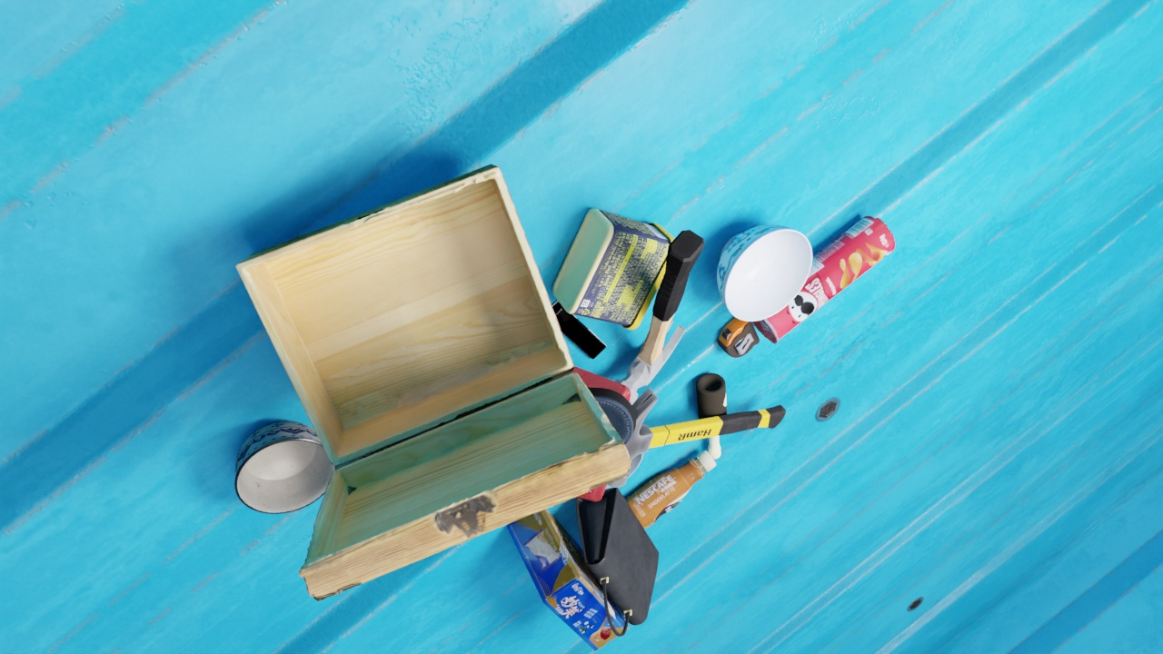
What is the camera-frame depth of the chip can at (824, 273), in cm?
125.4
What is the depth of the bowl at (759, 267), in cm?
116.9
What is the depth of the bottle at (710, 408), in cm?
134.9
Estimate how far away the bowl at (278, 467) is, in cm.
100.5
